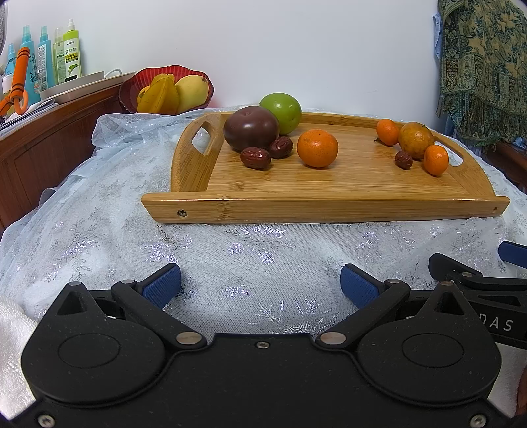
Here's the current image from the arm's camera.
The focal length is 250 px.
What's the minimum gripper opening that fits around the orange near x=317, y=147? (in cm)
Answer:
approximately 4.2 cm
Figure out whether the green apple near x=282, y=106 or the wooden tray near x=359, y=180 is nearer the camera.
Answer:
the wooden tray
Which is further into the scene, the red bowl near x=128, y=91 or the orange near x=317, y=147?
Answer:
the red bowl
